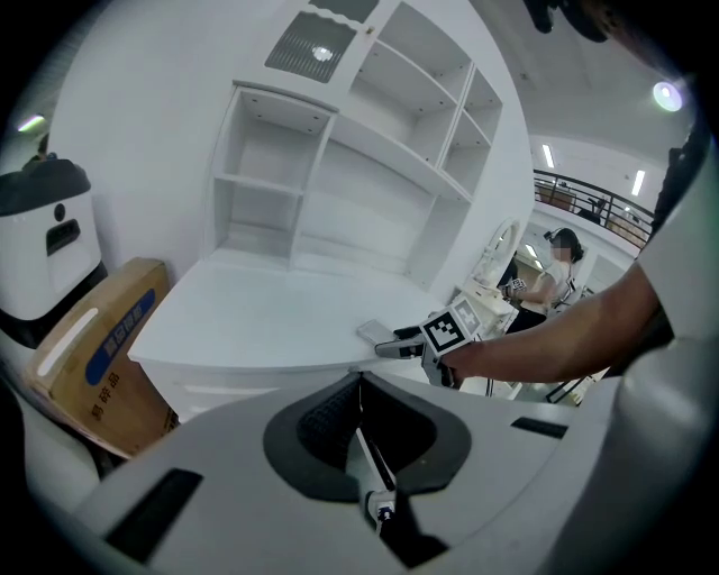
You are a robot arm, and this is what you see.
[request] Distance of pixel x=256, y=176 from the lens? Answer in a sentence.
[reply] Along the camera's viewing axis, pixel x=256, y=176 is 53.7 cm out.
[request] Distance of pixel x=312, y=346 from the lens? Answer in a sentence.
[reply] Along the camera's viewing axis, pixel x=312, y=346 is 30.8 cm out.
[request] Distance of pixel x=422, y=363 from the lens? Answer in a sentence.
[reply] Along the camera's viewing axis, pixel x=422, y=363 is 27.9 cm out.
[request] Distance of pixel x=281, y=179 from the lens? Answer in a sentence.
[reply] Along the camera's viewing axis, pixel x=281, y=179 is 57.6 cm out.
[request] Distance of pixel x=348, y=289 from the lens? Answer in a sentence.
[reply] Along the camera's viewing axis, pixel x=348, y=289 is 57.8 cm out.
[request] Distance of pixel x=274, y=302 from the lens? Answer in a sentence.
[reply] Along the camera's viewing axis, pixel x=274, y=302 is 37.8 cm out.
